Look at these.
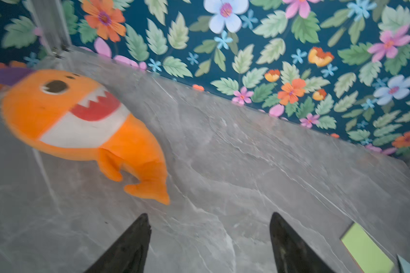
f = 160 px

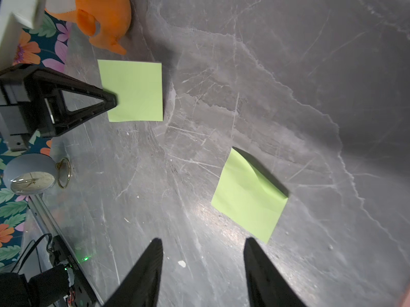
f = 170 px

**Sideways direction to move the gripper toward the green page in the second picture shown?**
Left

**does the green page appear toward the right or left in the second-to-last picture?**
Right

